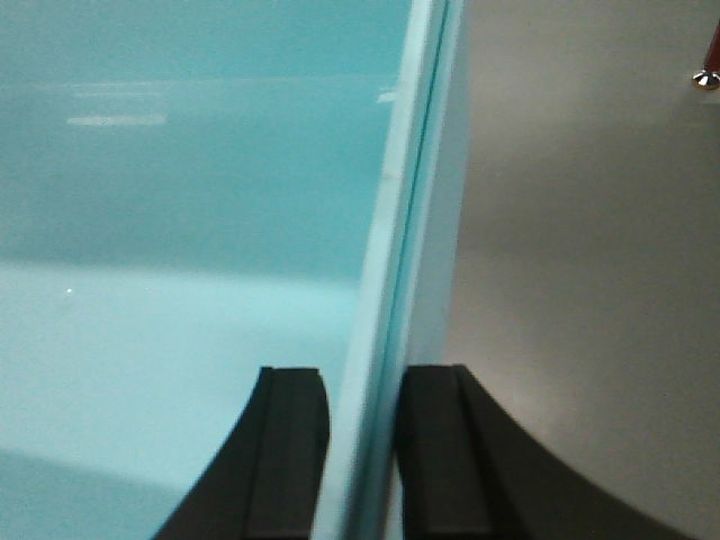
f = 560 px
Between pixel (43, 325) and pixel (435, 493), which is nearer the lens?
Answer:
pixel (435, 493)
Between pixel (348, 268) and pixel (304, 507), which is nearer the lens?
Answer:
pixel (304, 507)
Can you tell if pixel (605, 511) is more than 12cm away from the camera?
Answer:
no
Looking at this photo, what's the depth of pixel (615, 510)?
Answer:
6.7cm
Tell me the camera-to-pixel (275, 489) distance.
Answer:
7.5cm
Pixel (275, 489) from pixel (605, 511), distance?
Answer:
4.2cm
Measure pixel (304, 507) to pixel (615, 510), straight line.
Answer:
3.8cm
